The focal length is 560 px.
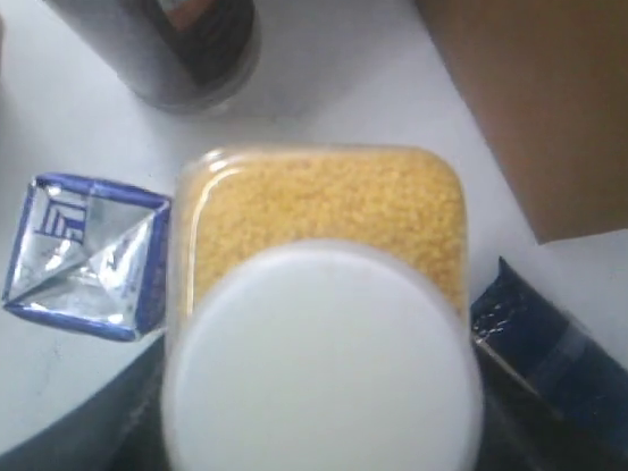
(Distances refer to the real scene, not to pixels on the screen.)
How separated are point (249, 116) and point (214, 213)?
0.19 metres

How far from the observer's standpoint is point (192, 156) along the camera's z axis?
0.904ft

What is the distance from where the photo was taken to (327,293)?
0.07 meters

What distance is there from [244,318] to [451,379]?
0.03m

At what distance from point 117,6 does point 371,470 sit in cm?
16.0

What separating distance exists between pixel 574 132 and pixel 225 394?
6.22 inches

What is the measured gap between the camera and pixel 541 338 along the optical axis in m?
0.24

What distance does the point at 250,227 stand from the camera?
9.2cm

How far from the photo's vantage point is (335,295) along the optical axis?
0.07m

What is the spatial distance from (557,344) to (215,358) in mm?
206

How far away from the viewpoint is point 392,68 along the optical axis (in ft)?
0.90

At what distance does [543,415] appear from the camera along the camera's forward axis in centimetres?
8.2

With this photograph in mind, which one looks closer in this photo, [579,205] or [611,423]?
[579,205]

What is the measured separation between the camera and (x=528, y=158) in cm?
22.9

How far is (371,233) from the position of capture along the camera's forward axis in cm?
9.2

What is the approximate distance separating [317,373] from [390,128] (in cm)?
21.8

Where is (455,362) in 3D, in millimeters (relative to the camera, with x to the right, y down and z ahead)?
(18, 16, 71)

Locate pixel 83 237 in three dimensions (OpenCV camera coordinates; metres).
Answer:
(-0.069, 0.001, 0.170)

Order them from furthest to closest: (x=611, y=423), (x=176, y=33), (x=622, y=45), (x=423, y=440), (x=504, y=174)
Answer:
(x=504, y=174) → (x=611, y=423) → (x=176, y=33) → (x=622, y=45) → (x=423, y=440)

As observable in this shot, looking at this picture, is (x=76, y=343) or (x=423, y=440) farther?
(x=76, y=343)

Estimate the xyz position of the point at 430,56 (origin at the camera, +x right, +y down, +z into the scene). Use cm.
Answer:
(5.8, -8.9, 27.5)

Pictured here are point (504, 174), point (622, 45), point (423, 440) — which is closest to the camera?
point (423, 440)
